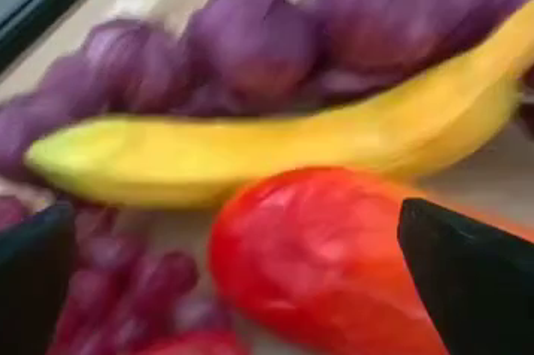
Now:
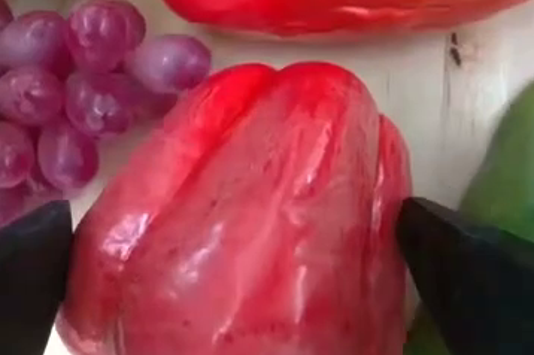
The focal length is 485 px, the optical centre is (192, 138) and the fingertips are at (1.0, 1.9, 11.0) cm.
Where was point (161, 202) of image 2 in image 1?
out of view
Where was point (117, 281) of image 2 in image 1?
out of view
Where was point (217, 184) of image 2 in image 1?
out of view
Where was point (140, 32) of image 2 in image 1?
[188, 283]
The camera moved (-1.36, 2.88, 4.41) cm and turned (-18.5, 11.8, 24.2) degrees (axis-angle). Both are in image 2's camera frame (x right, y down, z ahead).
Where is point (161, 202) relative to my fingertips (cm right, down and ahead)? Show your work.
Match in image 1: out of view, so can't triangulate
Depth ≈ 9.5 cm
Right of the camera = (x - centre x) · depth / focal length = (161 - 192) · 9.5 / 485 = -0.6 cm
Down from the camera = (y - centre y) · depth / focal length = (202 - 138) · 9.5 / 485 = 1.3 cm
From the fingertips = (right, down, depth) - fingertips = (-0.6, 1.3, 9.5) - (1.0, 1.9, 11.0) = (-1.6, -0.6, -1.5) cm
Between the fingers? maybe
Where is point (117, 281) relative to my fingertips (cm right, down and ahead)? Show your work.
Match in image 1: out of view, so can't triangulate
Depth ≈ 9.2 cm
Right of the camera = (x - centre x) · depth / focal length = (117 - 192) · 9.2 / 485 = -1.4 cm
Down from the camera = (y - centre y) · depth / focal length = (281 - 138) · 9.2 / 485 = 2.7 cm
From the fingertips = (right, down, depth) - fingertips = (-1.4, 2.7, 9.2) - (1.0, 1.9, 11.0) = (-2.4, 0.8, -1.8) cm
Between the fingers? maybe
